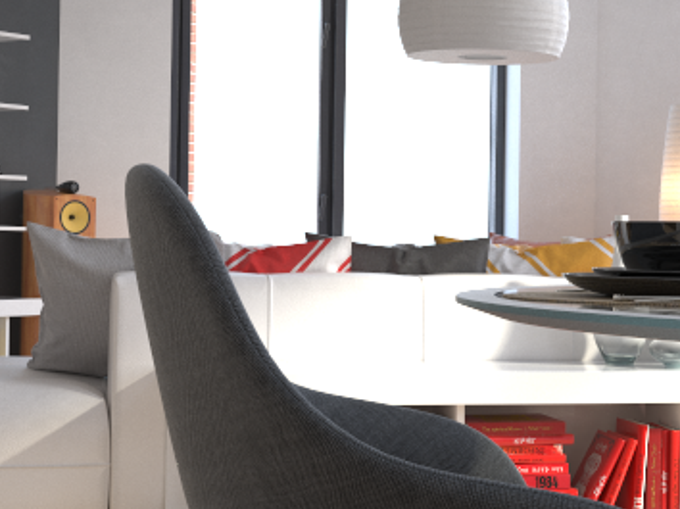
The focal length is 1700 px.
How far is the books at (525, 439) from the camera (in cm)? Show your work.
Opposite edges: (487, 437), (574, 437)
True size ≈ 22.3 cm
Size in the image = 574 - 487 = 87 px
Depth = focal length · true size / size in the image = 1700 · 22.3 / 87 = 435.7 cm
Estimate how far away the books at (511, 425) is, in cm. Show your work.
Opposite edges: (466, 425), (565, 425)
True size ≈ 25.7 cm
Size in the image = 565 - 466 = 99 px
Depth = focal length · true size / size in the image = 1700 · 25.7 / 99 = 441.3 cm
